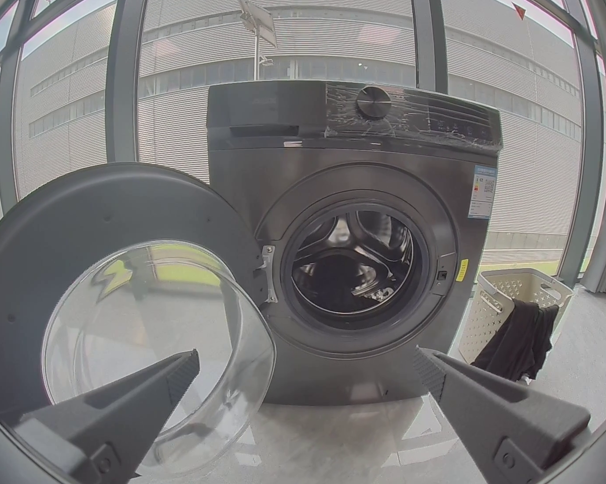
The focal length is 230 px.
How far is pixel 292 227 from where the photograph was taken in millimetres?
433

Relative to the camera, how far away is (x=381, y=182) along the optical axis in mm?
401

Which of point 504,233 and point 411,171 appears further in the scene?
point 504,233

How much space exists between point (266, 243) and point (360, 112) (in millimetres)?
296

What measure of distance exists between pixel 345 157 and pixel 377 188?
85 mm

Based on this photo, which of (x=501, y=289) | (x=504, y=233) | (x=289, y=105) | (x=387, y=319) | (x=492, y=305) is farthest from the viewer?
(x=504, y=233)

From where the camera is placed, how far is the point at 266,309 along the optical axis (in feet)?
1.627

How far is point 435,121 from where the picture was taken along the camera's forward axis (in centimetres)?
34.9

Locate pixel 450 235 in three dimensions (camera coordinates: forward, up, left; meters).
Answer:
(0.431, 0.013, -0.310)

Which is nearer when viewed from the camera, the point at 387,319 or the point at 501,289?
the point at 387,319

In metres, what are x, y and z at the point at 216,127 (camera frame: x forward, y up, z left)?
(0.357, 0.199, 0.151)

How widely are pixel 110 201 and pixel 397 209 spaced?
17.14 inches

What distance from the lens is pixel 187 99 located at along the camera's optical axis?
916mm

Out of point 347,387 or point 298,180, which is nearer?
point 298,180

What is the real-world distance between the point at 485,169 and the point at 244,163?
18.82 inches

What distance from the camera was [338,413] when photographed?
0.590 m

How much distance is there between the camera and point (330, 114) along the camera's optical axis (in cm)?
35.1

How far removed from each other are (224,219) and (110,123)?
1072 millimetres

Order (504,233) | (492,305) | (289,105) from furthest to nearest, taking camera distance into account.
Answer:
(504,233)
(492,305)
(289,105)

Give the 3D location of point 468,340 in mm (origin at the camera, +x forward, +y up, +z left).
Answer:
(734, -386, -644)

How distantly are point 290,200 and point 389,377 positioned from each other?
547 mm

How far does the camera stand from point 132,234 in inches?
7.91

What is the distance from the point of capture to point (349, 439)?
0.510 m
